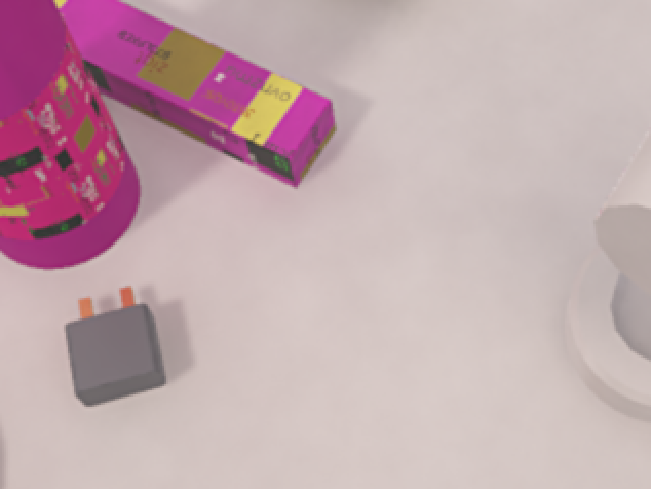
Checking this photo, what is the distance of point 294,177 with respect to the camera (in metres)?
0.692

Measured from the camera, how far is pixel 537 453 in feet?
2.054

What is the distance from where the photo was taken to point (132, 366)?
64.1 centimetres

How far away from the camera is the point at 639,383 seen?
60.0cm

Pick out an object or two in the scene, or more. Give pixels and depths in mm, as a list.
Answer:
- box [196, 85]: 697 mm

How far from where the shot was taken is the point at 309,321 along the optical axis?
2.196 feet

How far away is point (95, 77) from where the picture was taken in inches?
28.48

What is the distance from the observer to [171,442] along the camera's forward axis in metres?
0.649
